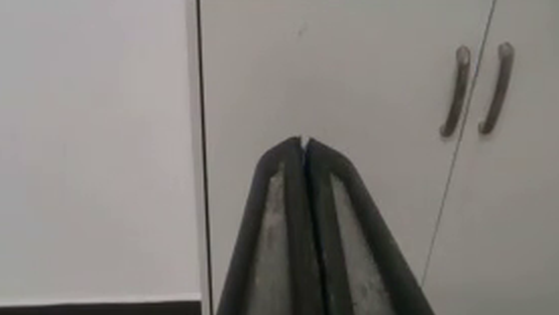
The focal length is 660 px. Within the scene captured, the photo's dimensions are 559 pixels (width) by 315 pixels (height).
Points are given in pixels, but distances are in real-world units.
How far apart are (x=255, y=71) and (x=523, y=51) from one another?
218 mm

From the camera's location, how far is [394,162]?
59.9 cm

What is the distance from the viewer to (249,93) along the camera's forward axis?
53.2 cm

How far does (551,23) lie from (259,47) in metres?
0.231

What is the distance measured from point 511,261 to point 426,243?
102mm

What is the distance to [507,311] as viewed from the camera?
75.3 centimetres

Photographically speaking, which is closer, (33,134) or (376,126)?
(376,126)

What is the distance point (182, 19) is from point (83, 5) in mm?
113

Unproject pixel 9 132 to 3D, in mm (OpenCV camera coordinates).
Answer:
(-352, -33, 848)

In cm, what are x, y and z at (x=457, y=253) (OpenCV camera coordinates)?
(18.2, 9.9, 68.5)

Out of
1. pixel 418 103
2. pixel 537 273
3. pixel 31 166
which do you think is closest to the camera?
pixel 418 103

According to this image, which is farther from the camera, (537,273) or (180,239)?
(180,239)

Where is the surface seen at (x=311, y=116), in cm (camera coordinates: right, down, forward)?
(2.6, -3.4, 55.5)

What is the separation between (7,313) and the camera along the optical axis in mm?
1037

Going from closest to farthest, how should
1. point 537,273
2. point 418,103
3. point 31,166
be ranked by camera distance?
point 418,103
point 537,273
point 31,166

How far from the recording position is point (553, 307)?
75.4 centimetres

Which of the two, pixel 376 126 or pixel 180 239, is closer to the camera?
pixel 376 126

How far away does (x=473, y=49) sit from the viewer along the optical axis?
538 mm

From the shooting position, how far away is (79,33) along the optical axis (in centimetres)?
77.5

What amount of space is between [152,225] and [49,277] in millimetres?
197

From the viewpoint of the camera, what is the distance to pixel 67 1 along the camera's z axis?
2.469ft

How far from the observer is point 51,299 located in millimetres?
1037

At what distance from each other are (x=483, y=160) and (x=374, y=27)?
181 mm
